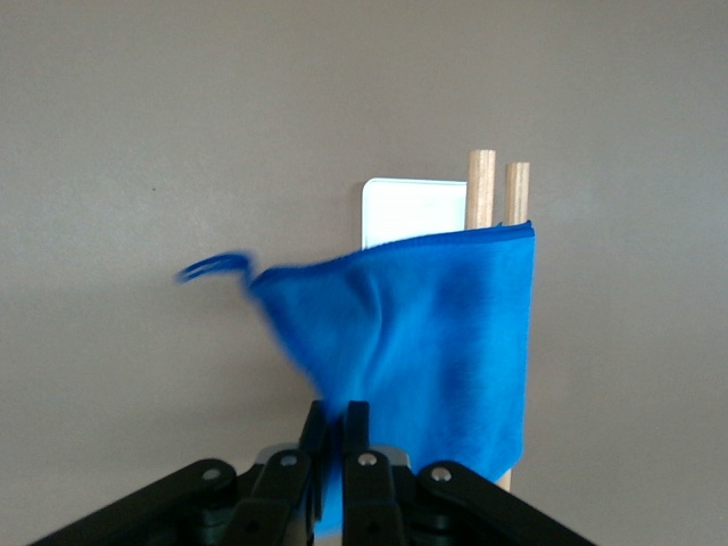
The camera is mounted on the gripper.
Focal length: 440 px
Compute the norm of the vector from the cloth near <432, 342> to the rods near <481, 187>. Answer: 0.103 metres
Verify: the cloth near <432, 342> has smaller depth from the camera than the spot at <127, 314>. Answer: yes
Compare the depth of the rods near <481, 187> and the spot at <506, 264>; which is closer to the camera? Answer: the spot at <506, 264>
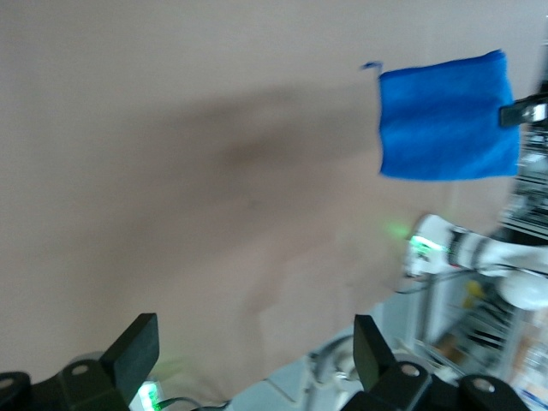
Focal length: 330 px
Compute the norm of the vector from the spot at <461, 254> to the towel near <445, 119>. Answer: 0.738 metres
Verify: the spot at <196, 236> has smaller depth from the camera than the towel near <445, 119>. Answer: no
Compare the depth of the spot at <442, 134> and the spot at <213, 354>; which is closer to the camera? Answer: the spot at <442, 134>
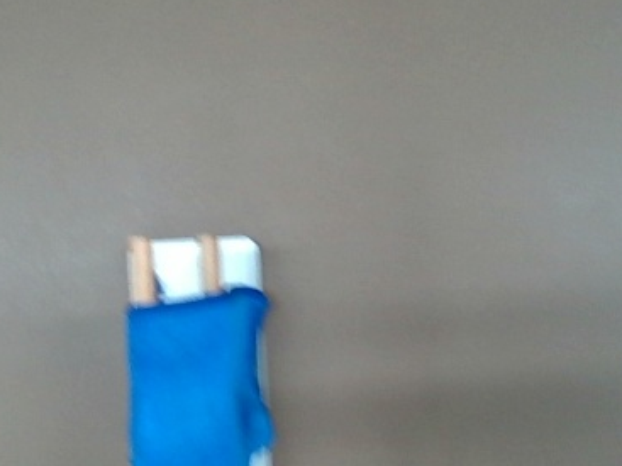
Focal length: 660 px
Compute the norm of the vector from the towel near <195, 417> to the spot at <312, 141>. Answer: 0.254 metres
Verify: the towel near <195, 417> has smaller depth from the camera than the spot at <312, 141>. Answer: yes
